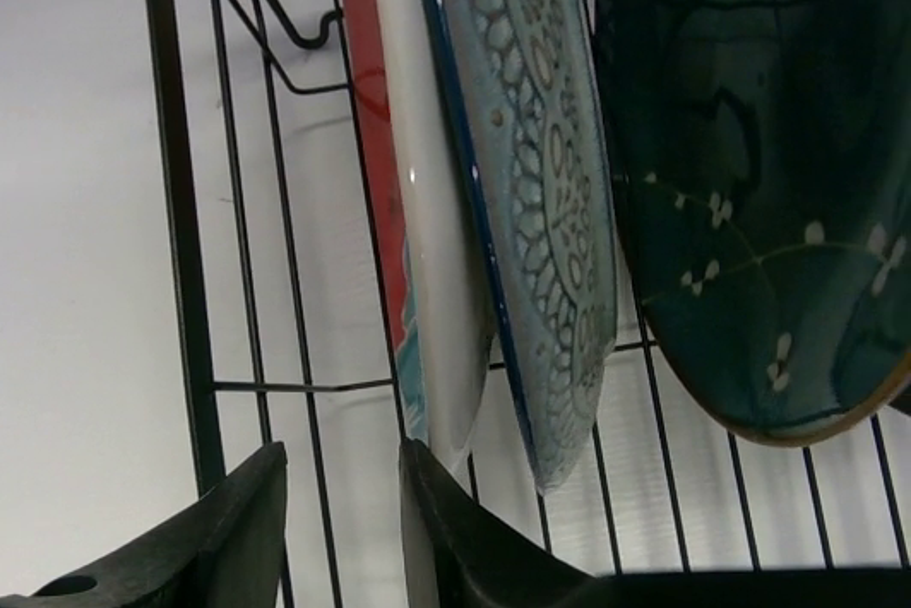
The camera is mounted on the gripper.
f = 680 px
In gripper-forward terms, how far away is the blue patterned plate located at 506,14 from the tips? 0.022 m.
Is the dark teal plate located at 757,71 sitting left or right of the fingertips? The dark teal plate located at 757,71? right.
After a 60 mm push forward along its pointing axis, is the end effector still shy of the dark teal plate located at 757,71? Yes.
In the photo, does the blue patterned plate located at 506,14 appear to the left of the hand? No.
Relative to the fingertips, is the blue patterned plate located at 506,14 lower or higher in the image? In the image, the blue patterned plate located at 506,14 appears higher than the fingertips.
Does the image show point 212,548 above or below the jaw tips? In the image, point 212,548 is below the jaw tips.
